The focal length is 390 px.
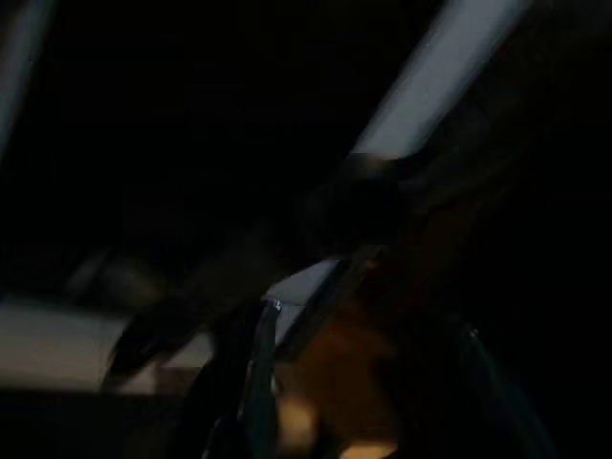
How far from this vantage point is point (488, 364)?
3.19 inches

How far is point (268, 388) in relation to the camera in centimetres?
7.8

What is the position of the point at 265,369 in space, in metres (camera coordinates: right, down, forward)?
(-0.009, 0.030, 0.082)

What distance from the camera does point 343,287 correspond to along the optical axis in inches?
38.11

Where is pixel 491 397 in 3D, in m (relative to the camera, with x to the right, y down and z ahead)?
(0.037, 0.034, 0.078)

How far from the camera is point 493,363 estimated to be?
8.4cm

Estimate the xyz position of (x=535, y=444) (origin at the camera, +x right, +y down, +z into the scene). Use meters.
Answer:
(0.043, 0.041, 0.073)

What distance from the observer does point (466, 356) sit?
8.3cm

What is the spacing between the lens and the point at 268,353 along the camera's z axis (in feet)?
0.286

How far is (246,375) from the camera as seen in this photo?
8.0 centimetres

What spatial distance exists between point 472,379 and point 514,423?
1.0 centimetres

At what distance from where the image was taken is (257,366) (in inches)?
3.24

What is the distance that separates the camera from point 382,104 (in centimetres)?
76.1
